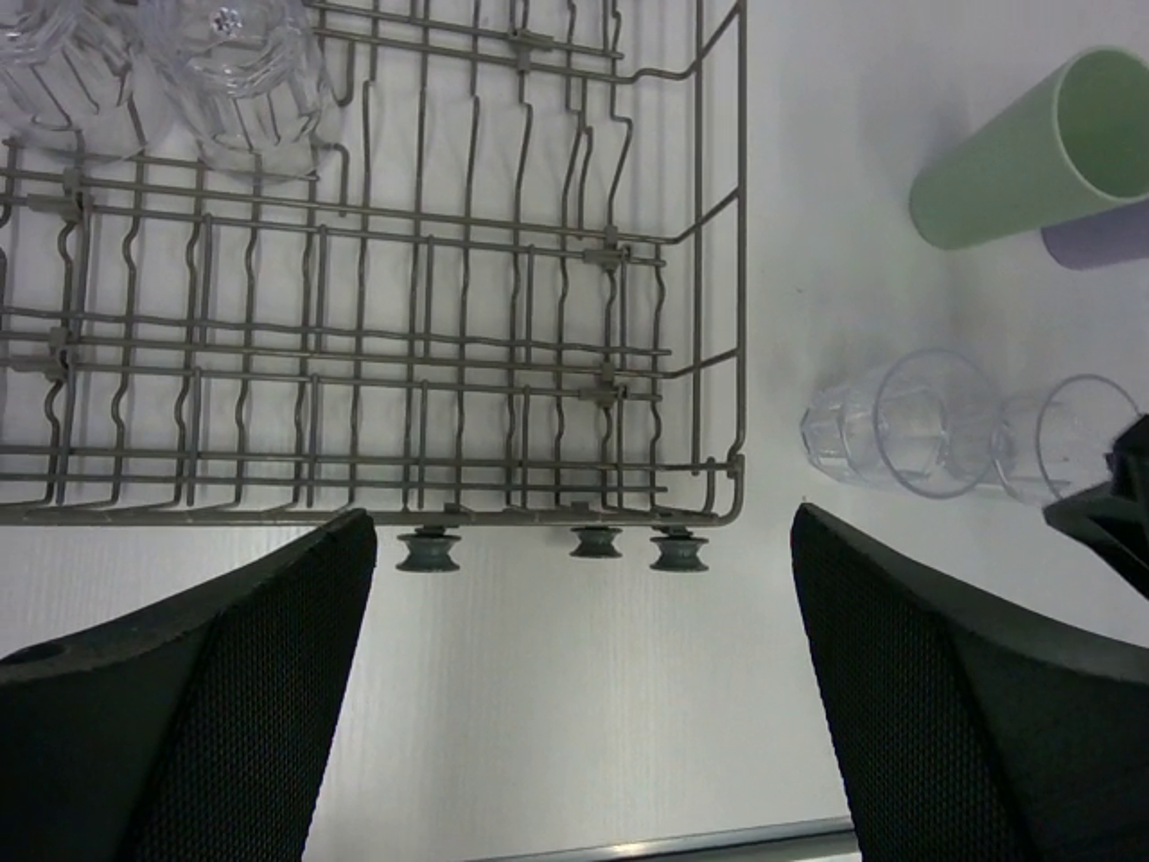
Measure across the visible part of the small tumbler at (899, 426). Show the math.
True size ≈ 7.9 cm
Endpoints: (889, 486), (912, 354)
Size in the image = √((912 − 889)² + (486 − 354)²) = 134 px
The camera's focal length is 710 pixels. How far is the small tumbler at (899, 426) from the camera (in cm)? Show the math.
Depth = focal length × true size ÷ size in the image = 710 × 7.9 ÷ 134 = 41.9 cm
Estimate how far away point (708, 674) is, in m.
0.434
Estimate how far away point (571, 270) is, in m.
0.426
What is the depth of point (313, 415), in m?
0.379
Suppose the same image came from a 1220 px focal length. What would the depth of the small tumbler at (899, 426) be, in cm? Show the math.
Depth = focal length × true size ÷ size in the image = 1220 × 7.9 ÷ 134 = 71.9 cm
